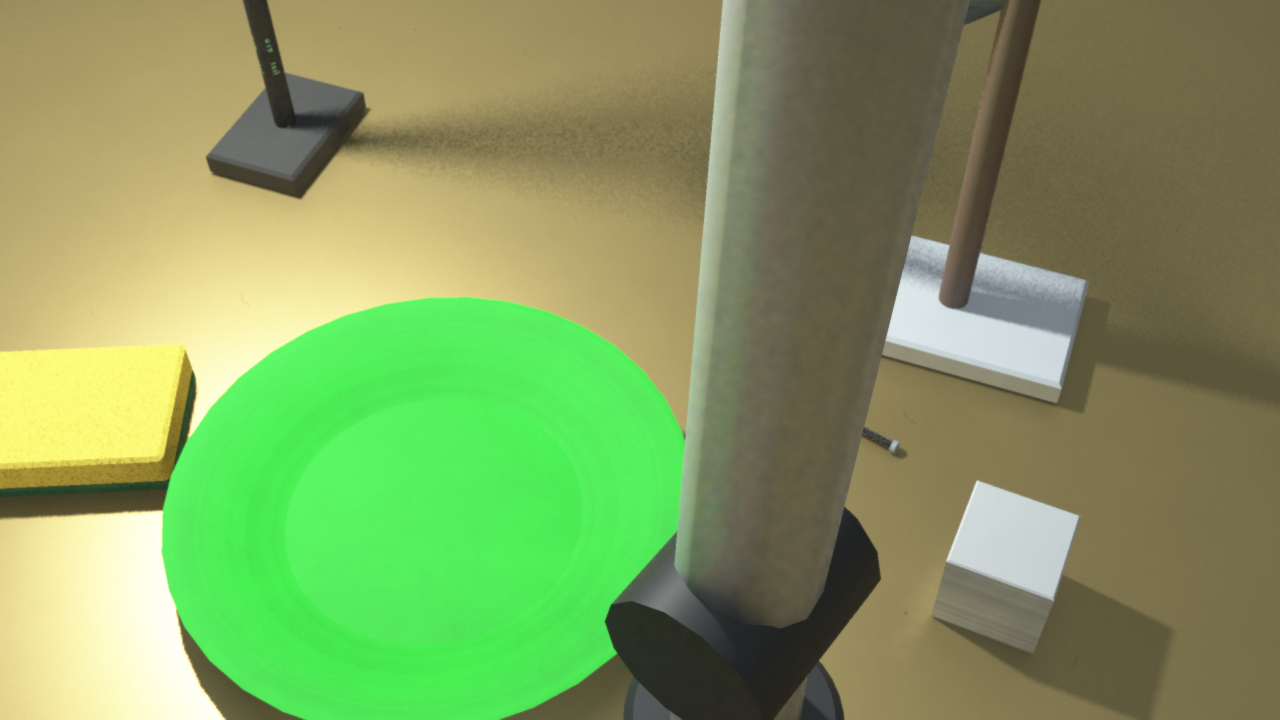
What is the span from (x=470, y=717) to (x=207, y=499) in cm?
17.2

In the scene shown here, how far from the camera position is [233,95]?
2.887ft

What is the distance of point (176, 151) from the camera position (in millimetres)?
847

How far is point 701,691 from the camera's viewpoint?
0.490 meters

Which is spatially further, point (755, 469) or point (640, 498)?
point (640, 498)

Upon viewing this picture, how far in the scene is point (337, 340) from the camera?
72.5 cm

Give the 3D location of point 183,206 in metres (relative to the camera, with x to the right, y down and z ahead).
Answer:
(-0.258, -0.087, 0.817)

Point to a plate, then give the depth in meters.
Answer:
[421,512], 0.676 meters

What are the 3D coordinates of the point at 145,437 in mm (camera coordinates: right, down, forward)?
(-232, 36, 680)

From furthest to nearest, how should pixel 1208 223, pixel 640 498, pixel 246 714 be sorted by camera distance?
pixel 1208 223, pixel 640 498, pixel 246 714

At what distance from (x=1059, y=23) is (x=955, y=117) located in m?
0.120

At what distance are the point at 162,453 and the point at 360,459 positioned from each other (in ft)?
0.298

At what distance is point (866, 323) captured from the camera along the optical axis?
14.20 inches

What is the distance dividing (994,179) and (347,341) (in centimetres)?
32.5

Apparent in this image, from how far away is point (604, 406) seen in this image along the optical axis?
70.3 cm

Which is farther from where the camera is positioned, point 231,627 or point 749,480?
point 231,627

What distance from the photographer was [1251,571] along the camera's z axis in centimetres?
65.6

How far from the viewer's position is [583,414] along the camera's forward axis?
2.314ft
